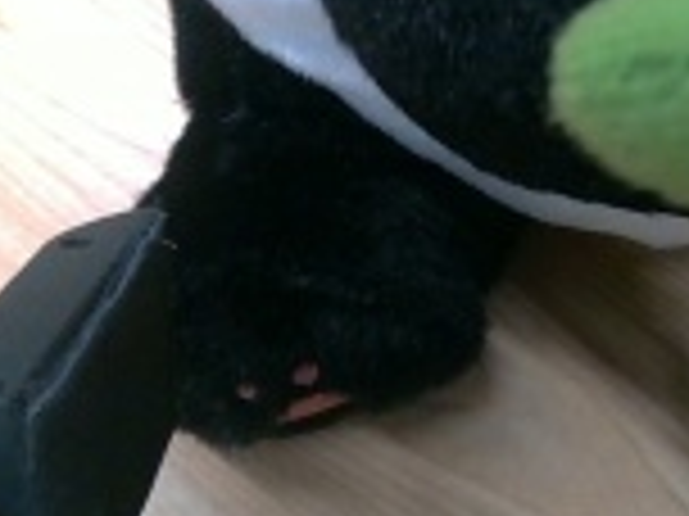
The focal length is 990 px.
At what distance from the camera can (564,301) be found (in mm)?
154

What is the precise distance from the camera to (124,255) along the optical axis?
0.09m

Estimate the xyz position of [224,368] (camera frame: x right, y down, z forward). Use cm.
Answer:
(-1.4, 1.3, 12.2)

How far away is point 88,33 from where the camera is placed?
189mm

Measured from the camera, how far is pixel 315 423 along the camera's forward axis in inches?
5.63

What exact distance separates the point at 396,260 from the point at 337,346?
0.54 inches

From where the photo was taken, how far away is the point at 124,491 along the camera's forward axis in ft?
0.28

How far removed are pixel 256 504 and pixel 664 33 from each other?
0.09 m

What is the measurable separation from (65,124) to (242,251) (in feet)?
0.21

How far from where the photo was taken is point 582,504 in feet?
0.45

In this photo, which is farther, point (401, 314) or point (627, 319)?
point (627, 319)

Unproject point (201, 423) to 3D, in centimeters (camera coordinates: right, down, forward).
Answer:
(-1.9, 2.2, 13.7)

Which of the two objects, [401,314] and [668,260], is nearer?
[401,314]

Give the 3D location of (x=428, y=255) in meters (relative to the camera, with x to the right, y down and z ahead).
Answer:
(0.011, 0.000, 0.132)

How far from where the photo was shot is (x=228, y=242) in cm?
13.0

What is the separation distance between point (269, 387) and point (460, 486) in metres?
0.03

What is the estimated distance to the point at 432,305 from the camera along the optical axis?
0.432 ft

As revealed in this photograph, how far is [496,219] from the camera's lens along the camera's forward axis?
14.6 cm

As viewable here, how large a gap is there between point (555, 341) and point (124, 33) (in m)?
0.10
